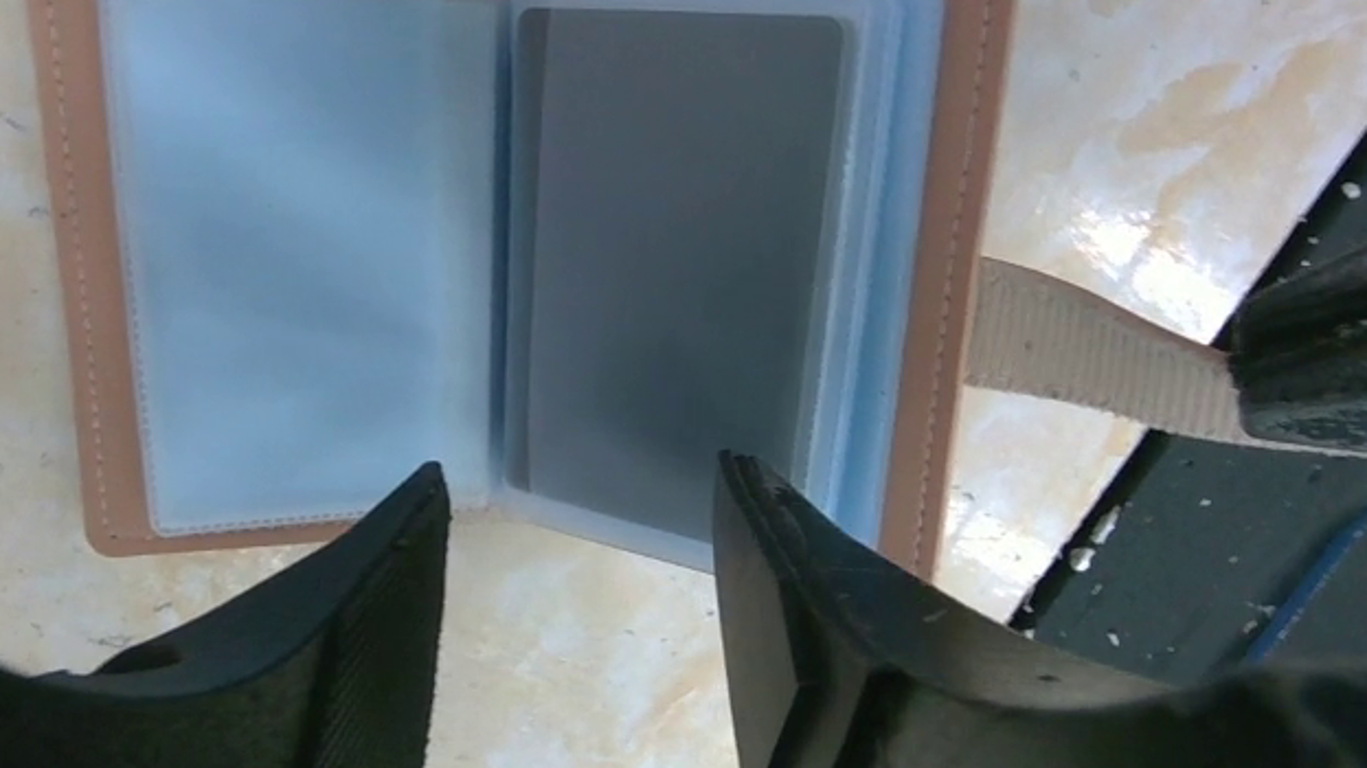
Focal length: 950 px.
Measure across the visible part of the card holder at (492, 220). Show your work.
Actual size: about 14.8 cm
Edges: (59, 248), (970, 263)
Size in pixels = sqrt((970 - 59)^2 + (263 - 248)^2) = 911 px
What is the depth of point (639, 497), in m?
0.17
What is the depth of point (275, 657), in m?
0.07
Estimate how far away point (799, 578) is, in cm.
10.0
